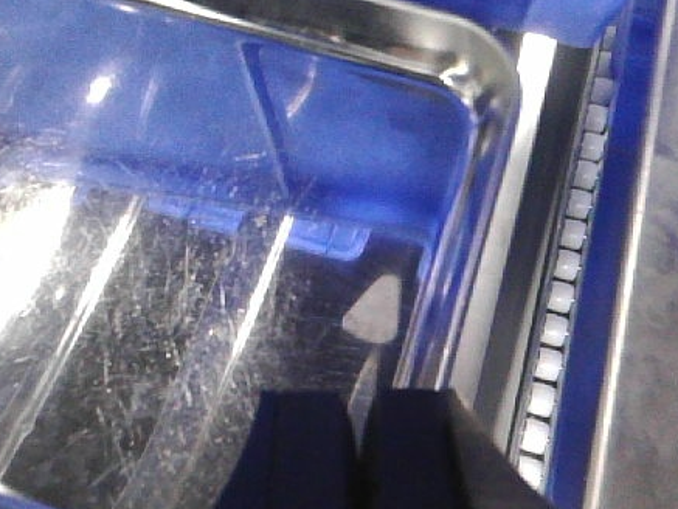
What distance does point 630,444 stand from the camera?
18.9cm

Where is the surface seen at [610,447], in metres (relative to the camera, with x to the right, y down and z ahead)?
(0.066, 0.047, 0.189)

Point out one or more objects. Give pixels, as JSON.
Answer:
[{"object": "scratched tray floor", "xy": [132, 278]}]

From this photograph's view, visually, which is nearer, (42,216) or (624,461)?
(624,461)

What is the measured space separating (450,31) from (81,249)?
0.140 m

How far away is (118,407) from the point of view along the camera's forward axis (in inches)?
8.57

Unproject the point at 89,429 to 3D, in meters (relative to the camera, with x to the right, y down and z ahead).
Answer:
(-0.069, 0.048, 0.215)

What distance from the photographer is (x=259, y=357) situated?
223 mm

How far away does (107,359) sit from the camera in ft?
0.730

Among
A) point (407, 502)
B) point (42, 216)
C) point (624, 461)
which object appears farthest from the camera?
point (42, 216)

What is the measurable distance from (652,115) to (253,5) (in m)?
0.138

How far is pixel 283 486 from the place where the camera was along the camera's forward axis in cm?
9.1

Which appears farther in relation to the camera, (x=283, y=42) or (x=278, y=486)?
(x=283, y=42)

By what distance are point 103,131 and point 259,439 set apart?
18.5cm

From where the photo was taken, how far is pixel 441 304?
0.238m

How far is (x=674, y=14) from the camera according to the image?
0.244 m

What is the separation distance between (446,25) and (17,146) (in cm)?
14.9

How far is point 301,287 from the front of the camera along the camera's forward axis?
234mm
